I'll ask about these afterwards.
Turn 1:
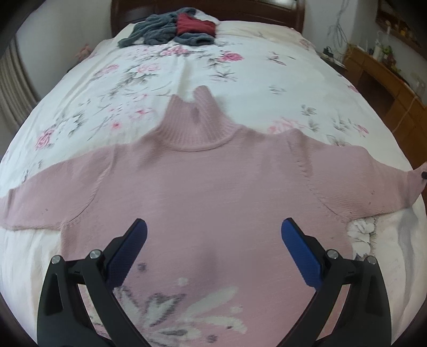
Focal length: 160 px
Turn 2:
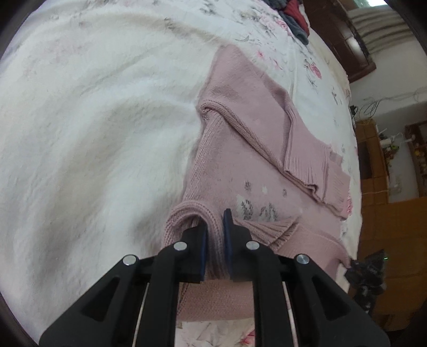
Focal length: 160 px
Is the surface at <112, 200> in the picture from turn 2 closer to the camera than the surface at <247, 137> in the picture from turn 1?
Yes
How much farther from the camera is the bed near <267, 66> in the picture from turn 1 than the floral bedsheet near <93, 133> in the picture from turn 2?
36 cm
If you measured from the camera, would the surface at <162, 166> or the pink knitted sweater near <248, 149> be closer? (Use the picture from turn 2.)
The surface at <162, 166>
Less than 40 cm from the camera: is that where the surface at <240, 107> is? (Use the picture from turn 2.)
Yes
